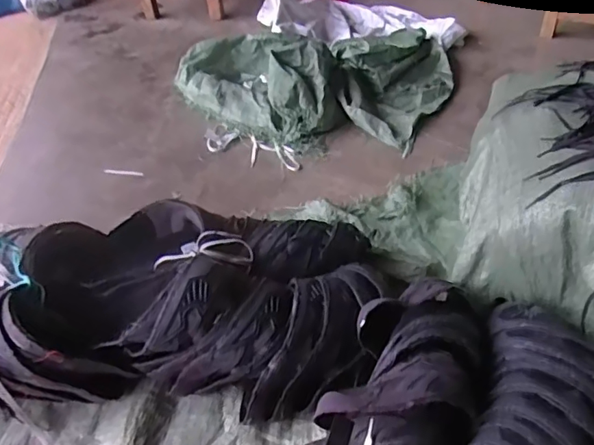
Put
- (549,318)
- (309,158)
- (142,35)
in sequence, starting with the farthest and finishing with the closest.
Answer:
1. (142,35)
2. (309,158)
3. (549,318)

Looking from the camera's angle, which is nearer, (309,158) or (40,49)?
(309,158)

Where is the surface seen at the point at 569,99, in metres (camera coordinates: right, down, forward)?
(0.447, -0.202, 0.824)

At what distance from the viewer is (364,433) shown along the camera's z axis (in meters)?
0.64

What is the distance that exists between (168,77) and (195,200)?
0.66 metres

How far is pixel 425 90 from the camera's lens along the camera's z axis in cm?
147.0

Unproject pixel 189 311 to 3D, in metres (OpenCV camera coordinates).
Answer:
(-0.147, 0.122, 0.728)

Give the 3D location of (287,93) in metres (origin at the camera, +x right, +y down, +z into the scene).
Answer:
(-0.024, -0.335, 1.356)

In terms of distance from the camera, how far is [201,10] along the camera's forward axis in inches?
83.47

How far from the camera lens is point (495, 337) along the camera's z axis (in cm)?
75.9

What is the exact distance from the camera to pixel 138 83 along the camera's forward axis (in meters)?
1.75

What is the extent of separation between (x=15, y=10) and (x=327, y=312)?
7.670 feet

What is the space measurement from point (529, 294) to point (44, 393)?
2.485ft

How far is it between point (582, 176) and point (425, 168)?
0.54 m

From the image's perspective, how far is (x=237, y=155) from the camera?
54.02 inches

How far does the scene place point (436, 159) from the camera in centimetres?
126.3

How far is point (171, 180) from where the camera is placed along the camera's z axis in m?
1.32

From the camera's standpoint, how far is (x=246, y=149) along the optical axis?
1.39 metres

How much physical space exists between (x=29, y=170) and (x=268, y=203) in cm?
65.4

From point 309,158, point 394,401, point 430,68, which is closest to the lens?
point 394,401

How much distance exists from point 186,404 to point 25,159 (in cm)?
90.4

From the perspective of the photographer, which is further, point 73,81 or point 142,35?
point 142,35
